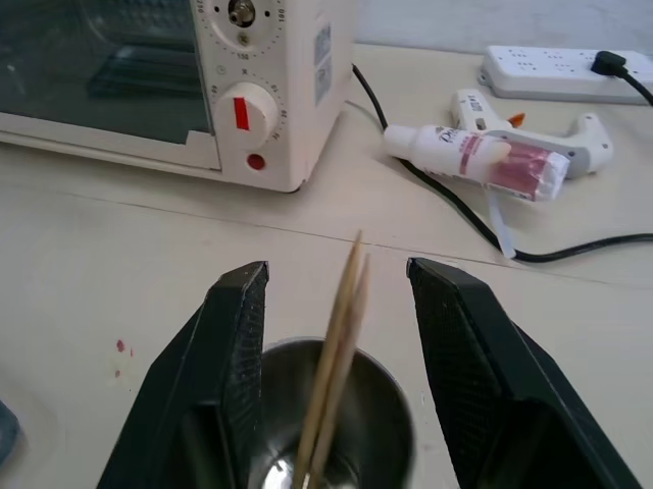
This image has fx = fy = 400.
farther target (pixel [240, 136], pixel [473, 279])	Pixel [240, 136].
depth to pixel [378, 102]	418 millimetres.
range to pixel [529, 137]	339 millimetres.
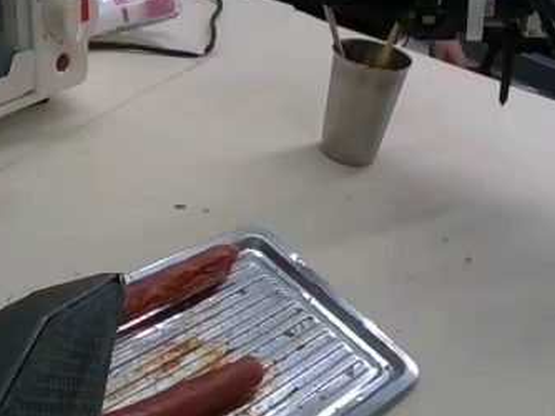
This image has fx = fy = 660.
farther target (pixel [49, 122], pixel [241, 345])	Pixel [49, 122].
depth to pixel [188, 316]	341 millimetres.
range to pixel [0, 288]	349 millimetres.
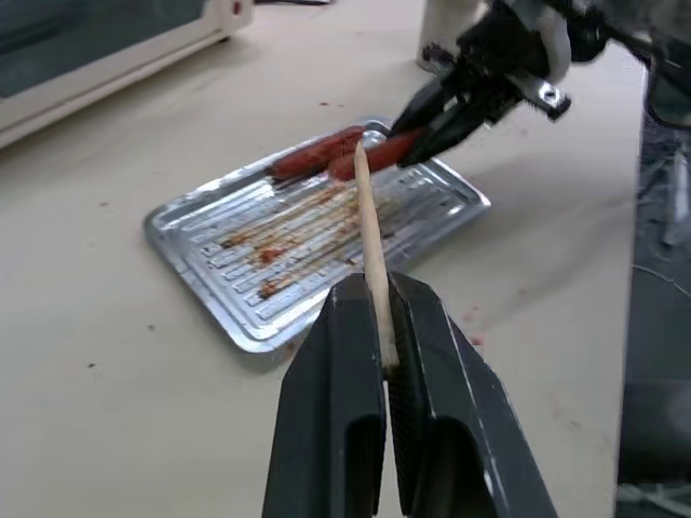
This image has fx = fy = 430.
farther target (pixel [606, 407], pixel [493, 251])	Pixel [493, 251].
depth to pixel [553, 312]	276 millimetres.
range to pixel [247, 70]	447 millimetres.
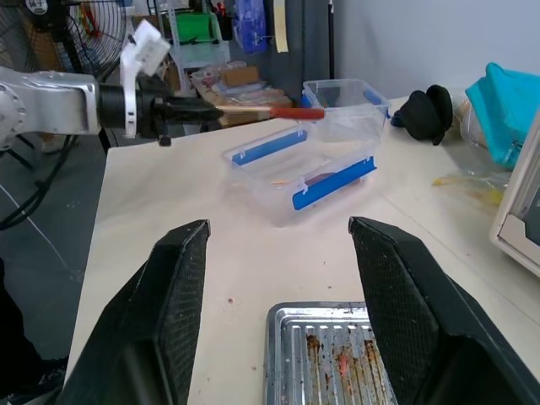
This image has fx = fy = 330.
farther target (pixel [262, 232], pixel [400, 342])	Pixel [262, 232].
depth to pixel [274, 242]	401 millimetres.
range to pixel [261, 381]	263 millimetres.
